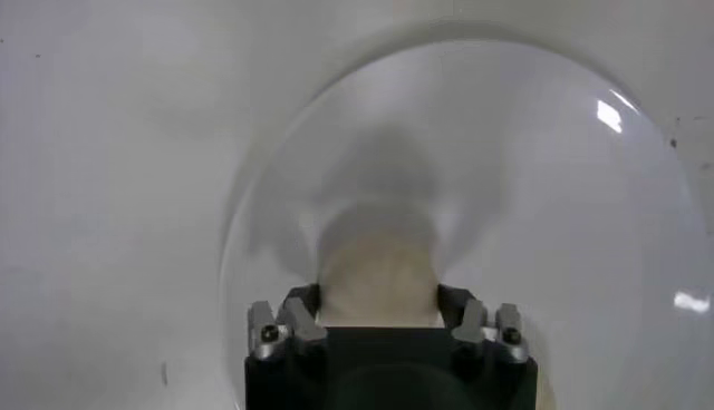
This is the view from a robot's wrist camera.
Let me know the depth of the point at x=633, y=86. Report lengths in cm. 25.0
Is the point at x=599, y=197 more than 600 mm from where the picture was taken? No
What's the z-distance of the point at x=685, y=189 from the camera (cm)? 24.8
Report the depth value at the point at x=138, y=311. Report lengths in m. 0.229
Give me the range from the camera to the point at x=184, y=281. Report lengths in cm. 23.0
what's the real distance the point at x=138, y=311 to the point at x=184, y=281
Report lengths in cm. 3.4
